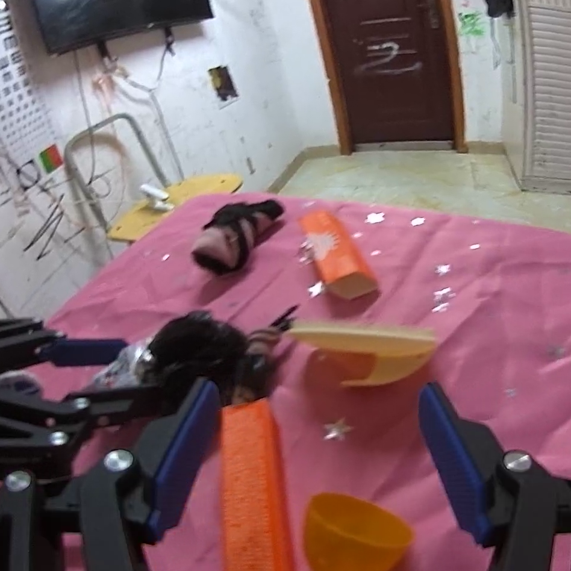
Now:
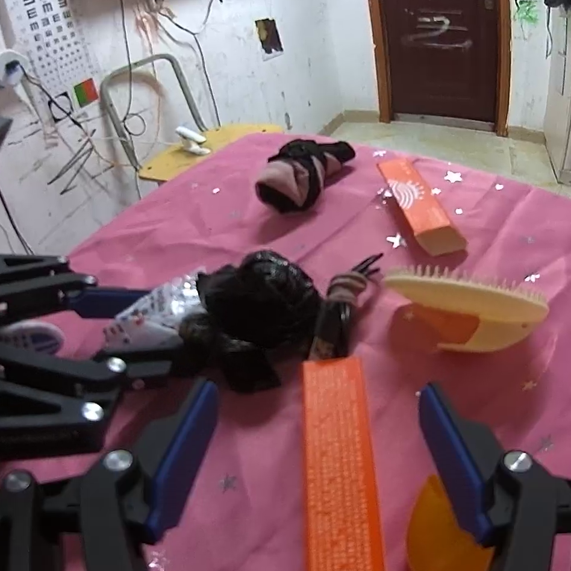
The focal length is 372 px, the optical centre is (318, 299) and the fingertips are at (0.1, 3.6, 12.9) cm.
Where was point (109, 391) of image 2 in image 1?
[76, 424]
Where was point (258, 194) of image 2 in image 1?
[196, 261]
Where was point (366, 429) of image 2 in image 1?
[274, 458]
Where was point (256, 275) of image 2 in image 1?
[191, 335]
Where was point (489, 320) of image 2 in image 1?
[385, 356]
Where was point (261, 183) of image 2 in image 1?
[195, 252]
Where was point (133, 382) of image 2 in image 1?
[98, 419]
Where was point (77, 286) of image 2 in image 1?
[50, 339]
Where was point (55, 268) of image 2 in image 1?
[32, 327]
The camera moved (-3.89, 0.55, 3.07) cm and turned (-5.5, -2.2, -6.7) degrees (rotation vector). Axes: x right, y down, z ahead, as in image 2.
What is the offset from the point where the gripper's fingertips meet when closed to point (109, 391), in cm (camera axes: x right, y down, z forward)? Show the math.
Match in image 1: (76, 424)
Lens distortion: too large to triangulate
Depth by eye ≈ 12.2 cm
Right of the camera ≈ -8.0 cm
Down from the camera ≈ 3.5 cm
From the fingertips = (right, down, depth) - fingertips = (-8.0, 3.5, 12.2) - (0.1, 3.6, 12.9) = (-8.1, -0.1, -0.7) cm
Would the fingertips close on that exact spot? no
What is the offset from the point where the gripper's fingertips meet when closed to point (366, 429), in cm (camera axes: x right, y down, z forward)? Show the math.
Match in image 1: (274, 458)
Lens distortion: too large to triangulate
Depth by eye ≈ 12.3 cm
Right of the camera ≈ 1.7 cm
Down from the camera ≈ 4.5 cm
From the fingertips = (right, down, depth) - fingertips = (1.7, 4.5, 12.3) - (0.1, 3.6, 12.9) = (1.6, 0.9, -0.6) cm
Would the fingertips close on that exact spot? yes
